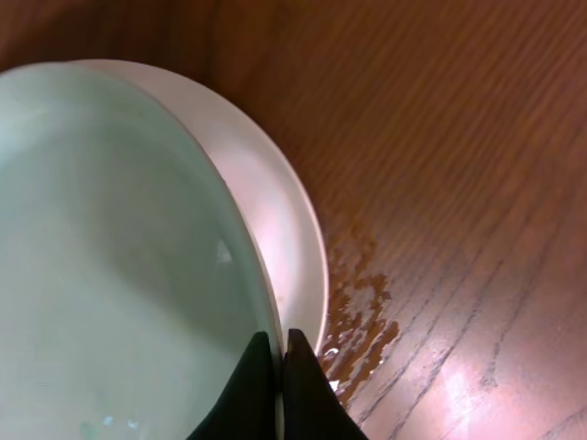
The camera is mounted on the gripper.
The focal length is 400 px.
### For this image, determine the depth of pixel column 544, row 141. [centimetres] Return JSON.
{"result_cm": 17.1}

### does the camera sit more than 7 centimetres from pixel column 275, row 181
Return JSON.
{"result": true}

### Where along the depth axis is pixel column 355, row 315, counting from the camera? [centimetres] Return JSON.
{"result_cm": 18.3}

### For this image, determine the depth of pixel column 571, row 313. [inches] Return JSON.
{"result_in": 7.2}

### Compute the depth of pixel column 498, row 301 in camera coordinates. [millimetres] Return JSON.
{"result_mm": 181}

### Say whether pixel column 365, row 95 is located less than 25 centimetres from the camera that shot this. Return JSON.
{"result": true}

